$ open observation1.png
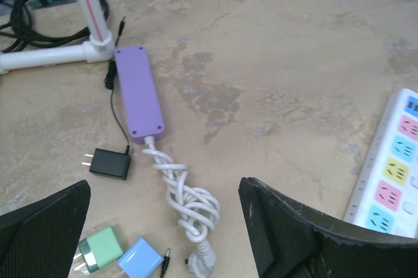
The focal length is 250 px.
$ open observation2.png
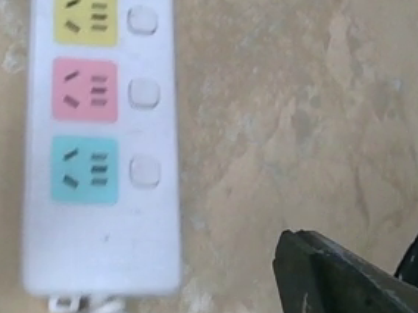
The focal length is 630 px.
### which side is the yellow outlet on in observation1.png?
Right

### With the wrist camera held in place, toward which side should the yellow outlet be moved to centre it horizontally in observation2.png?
Right

